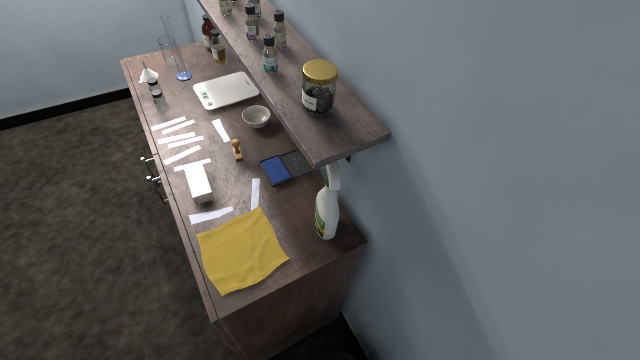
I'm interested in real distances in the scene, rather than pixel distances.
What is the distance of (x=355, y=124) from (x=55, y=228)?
1.920m

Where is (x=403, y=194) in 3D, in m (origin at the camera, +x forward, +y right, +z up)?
(0.701, 0.180, -0.031)

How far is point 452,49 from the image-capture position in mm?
458

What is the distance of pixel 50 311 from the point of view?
5.006ft

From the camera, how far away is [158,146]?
1103 millimetres

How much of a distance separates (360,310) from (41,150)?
87.75 inches

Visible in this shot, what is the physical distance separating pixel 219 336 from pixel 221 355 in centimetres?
8.1

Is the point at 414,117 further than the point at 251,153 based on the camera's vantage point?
No

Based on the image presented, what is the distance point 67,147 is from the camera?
2122mm

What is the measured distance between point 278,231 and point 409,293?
39.2 centimetres

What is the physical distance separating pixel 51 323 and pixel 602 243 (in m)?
2.007

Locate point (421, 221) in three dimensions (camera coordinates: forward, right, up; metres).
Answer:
(0.679, 0.212, -0.087)

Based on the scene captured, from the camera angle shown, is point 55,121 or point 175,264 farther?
point 55,121

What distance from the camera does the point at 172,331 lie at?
59.32 inches

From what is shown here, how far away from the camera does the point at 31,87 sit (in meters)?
2.084

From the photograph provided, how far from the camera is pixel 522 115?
40.3cm

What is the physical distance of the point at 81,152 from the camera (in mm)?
2104

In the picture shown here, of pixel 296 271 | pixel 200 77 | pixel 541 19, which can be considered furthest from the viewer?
pixel 200 77

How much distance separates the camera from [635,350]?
0.386m

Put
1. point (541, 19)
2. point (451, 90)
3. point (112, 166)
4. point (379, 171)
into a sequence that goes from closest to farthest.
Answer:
point (541, 19) < point (451, 90) < point (379, 171) < point (112, 166)

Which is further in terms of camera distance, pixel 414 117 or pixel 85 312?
pixel 85 312

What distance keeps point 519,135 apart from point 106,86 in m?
2.662

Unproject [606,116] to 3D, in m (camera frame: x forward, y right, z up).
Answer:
(0.326, 0.287, 0.064)
